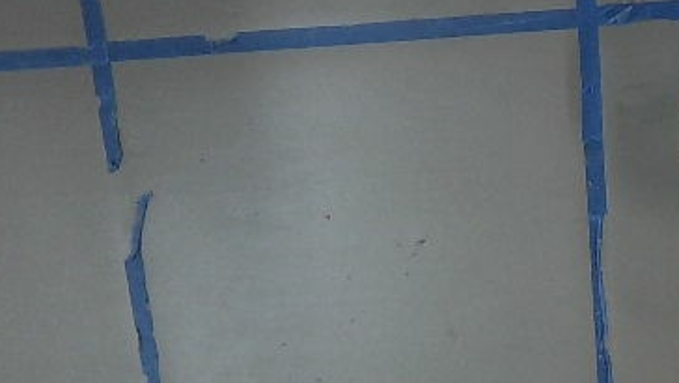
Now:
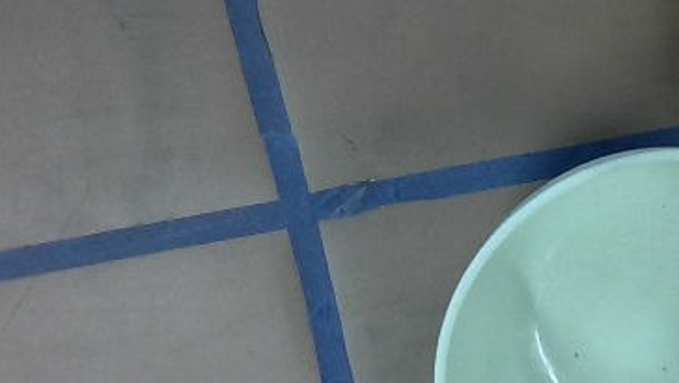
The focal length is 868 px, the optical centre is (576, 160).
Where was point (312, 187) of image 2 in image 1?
[598, 2]
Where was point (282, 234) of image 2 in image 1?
[574, 31]
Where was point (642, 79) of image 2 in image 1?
out of view
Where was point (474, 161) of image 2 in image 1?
out of view
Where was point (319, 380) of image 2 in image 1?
[581, 137]
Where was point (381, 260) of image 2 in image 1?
[634, 58]
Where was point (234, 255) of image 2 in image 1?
[541, 42]
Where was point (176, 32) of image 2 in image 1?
out of view
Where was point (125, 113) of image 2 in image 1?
out of view
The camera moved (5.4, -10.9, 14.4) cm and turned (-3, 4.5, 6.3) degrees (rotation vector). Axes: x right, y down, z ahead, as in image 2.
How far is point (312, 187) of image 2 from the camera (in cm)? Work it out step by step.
Match in image 1: (598, 2)
Lens distortion: small
Without the rotation = (598, 2) rotated by (3, -4.5, -6.3) degrees = (510, -43)
Disparity in y = -43 - 187 = -230 px
Pixels from centre = -43 - 160 = -203 px
Depth = (focal length * move down - pixels from centre * move ahead) / disparity = (868 * (-10.9) - (-203) * 14.4) / (-230) = (-9461.2 - (-2923.2)) / (-230) = -6538 / (-230) = 28.4 cm
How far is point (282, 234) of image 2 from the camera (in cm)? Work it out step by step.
Match in image 1: (574, 31)
Lens distortion: small
Without the rotation = (574, 31) rotated by (3, -4.5, -6.3) degrees = (489, -12)
Disparity in y = -12 - 234 = -246 px
Pixels from centre = -12 - 160 = -172 px
Depth = (focal length * move down - pixels from centre * move ahead) / disparity = (868 * (-10.9) - (-172) * 14.4) / (-246) = (-9461.2 - (-2476.8)) / (-246) = -6984.4 / (-246) = 28.4 cm
